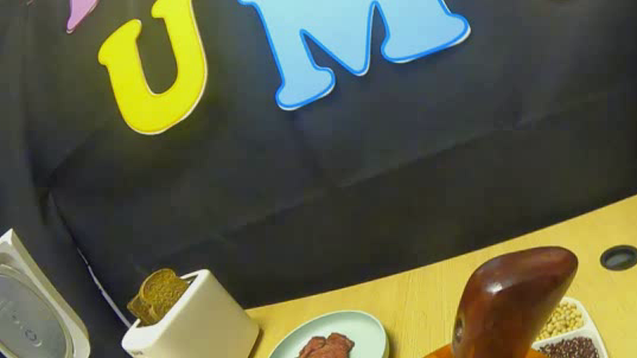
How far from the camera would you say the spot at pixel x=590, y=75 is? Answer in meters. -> Estimated at 0.472 m.
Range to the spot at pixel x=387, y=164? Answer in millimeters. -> That's 648 mm.
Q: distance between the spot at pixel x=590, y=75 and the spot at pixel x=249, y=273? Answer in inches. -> Around 31.8 in.
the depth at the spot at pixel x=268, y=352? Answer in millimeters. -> It's about 594 mm away.
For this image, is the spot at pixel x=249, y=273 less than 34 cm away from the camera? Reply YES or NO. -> NO
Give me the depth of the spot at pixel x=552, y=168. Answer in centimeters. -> The camera is 54.4 cm from the spot at pixel x=552, y=168.
